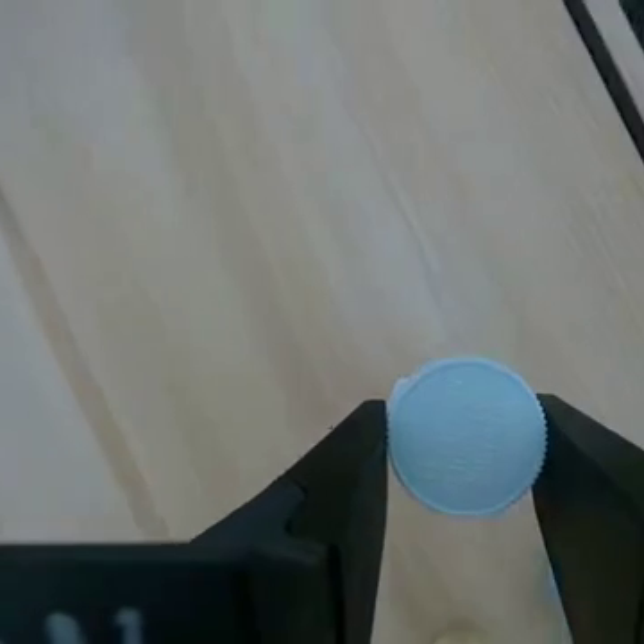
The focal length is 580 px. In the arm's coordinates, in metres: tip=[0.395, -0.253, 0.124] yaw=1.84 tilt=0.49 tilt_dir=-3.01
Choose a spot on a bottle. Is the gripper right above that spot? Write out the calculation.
Bottle: pixel (466, 435)
Where the gripper would land: (453, 423)
Gap right in the picture: about 0.000 m
Gap up in the picture: about -0.001 m
Picture right, in the arm's axes = (cos(yaw), sin(yaw)) = (cos(1.84), sin(1.84)) = (-0.266, 0.964)
Picture up, in the arm's axes = (-sin(yaw), cos(yaw)) = (-0.964, -0.266)
Move = gap right * picture right + gap up * picture up = 0.000 * (-0.266, 0.964) + (-0.001) * (-0.964, -0.266) = (0.001, 0.000) m
New position = tip + move = (0.395, -0.253) + (0.001, 0.000) = (0.396, -0.253) m
Distance to move = sqrt(0.001^2 + 0.000^2) = 0.001 m
Lined up (within 0.02 m)? 0.001 < 0.02, so yes
